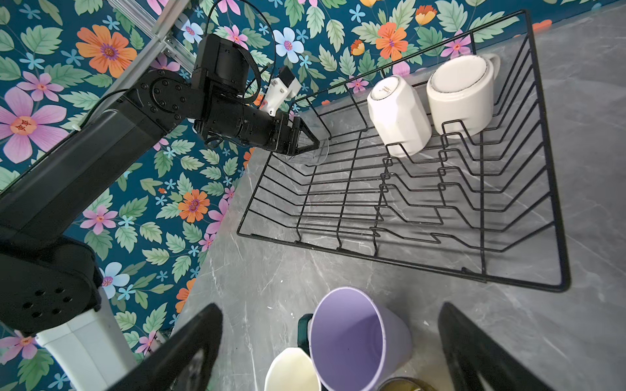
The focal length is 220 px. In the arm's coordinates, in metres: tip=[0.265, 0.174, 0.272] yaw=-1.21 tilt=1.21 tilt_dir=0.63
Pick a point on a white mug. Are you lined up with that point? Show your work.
White mug: at (459, 87)
Going straight down, the gripper lands at: (449, 352)
Offset right in the picture ≈ 0.120 m
Offset up in the picture ≈ 0.267 m
Picture right, in the arm's axes = (cos(yaw), sin(yaw)) = (cos(-1.21), sin(-1.21)) = (0.353, -0.936)
Picture up, in the arm's axes = (-sin(yaw), cos(yaw)) = (0.936, 0.353)
Move = offset right · picture right + offset up · picture up = 0.120 · (0.353, -0.936) + 0.267 · (0.936, 0.353) = (0.292, -0.018) m
New position = tip + move = (0.265, 0.174) + (0.292, -0.018) = (0.557, 0.156) m
Length of the move = √(0.292² + (-0.018)²) = 0.293 m
Lined up (within 0.02 m)? 0.293 ≥ 0.02, so no
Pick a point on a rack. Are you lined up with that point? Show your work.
Rack: at (455, 209)
Going straight down, the gripper lands at: (449, 352)
Offset right in the picture ≈ 0.061 m
Offset up in the picture ≈ 0.165 m
Picture right, in the arm's axes = (cos(yaw), sin(yaw)) = (cos(-1.21), sin(-1.21)) = (0.353, -0.936)
Picture up, in the arm's axes = (-sin(yaw), cos(yaw)) = (0.936, 0.353)
Move = offset right · picture right + offset up · picture up = 0.061 · (0.353, -0.936) + 0.165 · (0.936, 0.353) = (0.176, 0.001) m
New position = tip + move = (0.265, 0.174) + (0.176, 0.001) = (0.441, 0.175) m
Length of the move = √(0.176² + 0.001²) = 0.176 m
Lined up (within 0.02 m)? 0.176 ≥ 0.02, so no
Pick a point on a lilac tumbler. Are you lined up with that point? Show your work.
Lilac tumbler: at (359, 338)
Going straight down, the gripper lands at: (449, 352)
Offset right in the picture ≈ -0.101 m
Offset up in the picture ≈ 0.016 m
Picture right, in the arm's axes = (cos(yaw), sin(yaw)) = (cos(-1.21), sin(-1.21)) = (0.353, -0.936)
Picture up, in the arm's axes = (-sin(yaw), cos(yaw)) = (0.936, 0.353)
Move = offset right · picture right + offset up · picture up = -0.101 · (0.353, -0.936) + 0.016 · (0.936, 0.353) = (-0.021, 0.100) m
New position = tip + move = (0.265, 0.174) + (-0.021, 0.100) = (0.244, 0.274) m
Length of the move = √((-0.021)² + 0.100²) = 0.102 m
Lined up (within 0.02 m)? 0.102 ≥ 0.02, so no
